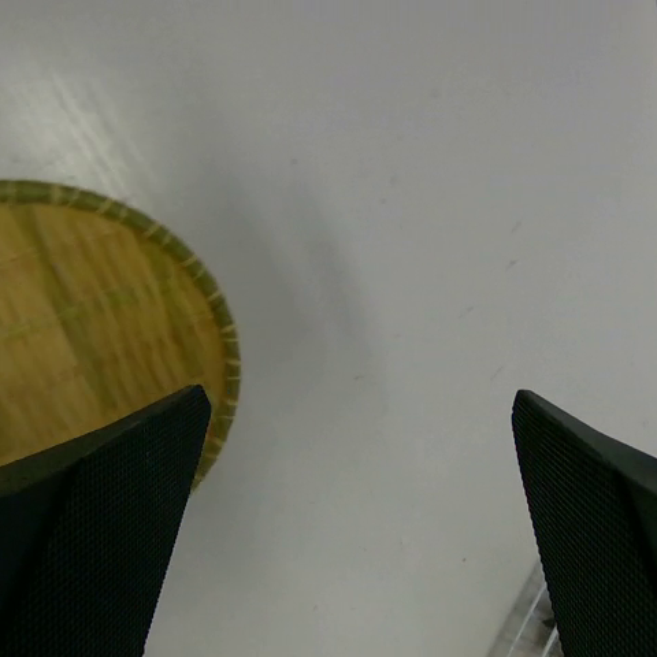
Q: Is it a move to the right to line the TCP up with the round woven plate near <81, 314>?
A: no
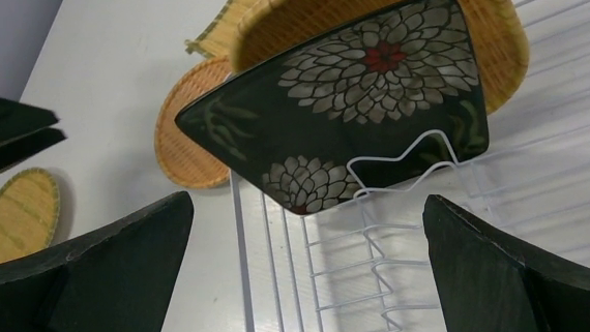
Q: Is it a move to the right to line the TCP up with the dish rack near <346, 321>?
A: yes
